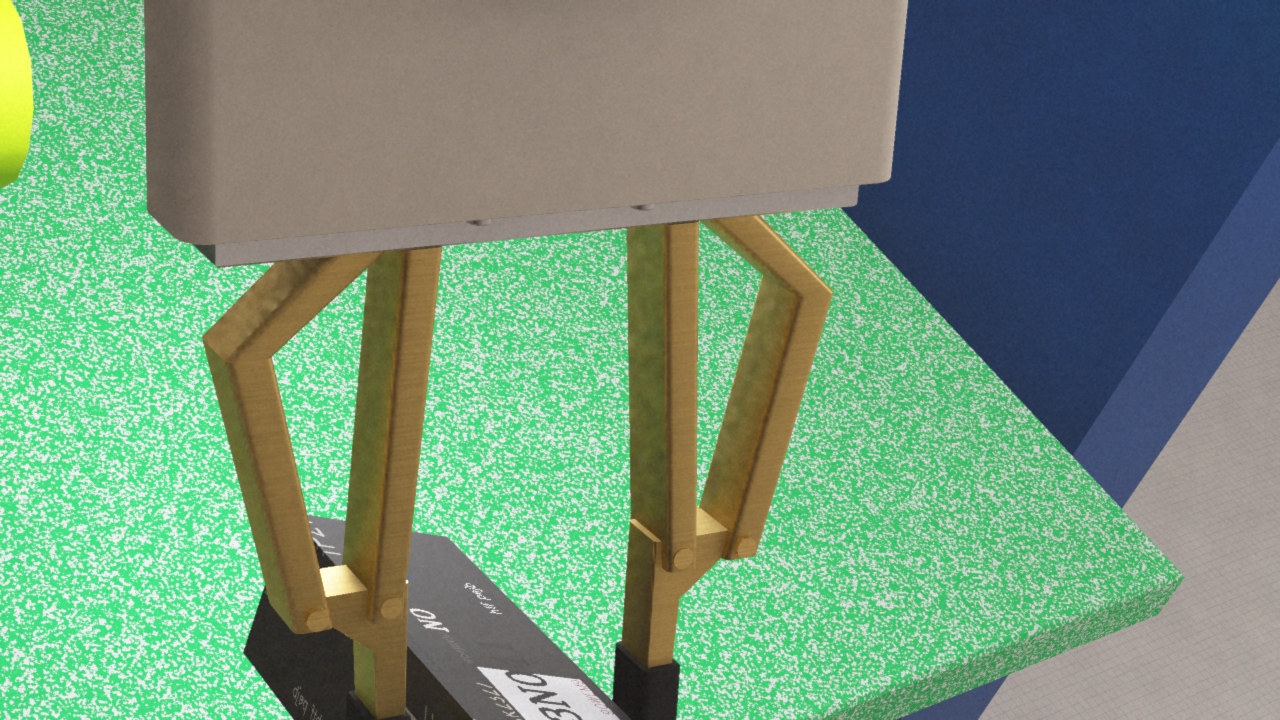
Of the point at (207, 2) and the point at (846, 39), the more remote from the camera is the point at (846, 39).
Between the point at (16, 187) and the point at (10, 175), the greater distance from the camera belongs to the point at (16, 187).
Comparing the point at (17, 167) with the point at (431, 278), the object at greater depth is the point at (17, 167).
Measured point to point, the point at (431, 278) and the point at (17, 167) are 41 centimetres apart.
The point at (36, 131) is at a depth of 103 centimetres.
